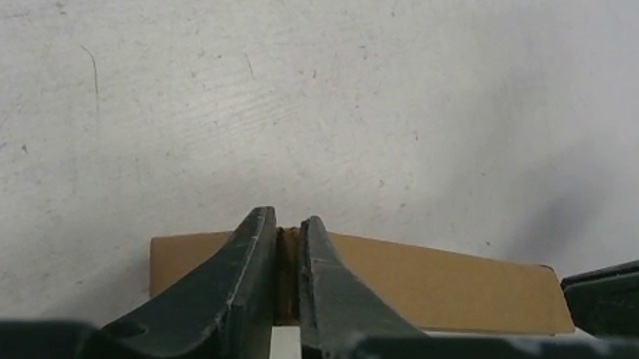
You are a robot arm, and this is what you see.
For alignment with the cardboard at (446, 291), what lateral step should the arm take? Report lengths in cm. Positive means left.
-4.8
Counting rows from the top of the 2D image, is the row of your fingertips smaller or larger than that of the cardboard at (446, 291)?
smaller
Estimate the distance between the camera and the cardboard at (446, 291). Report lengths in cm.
17.3
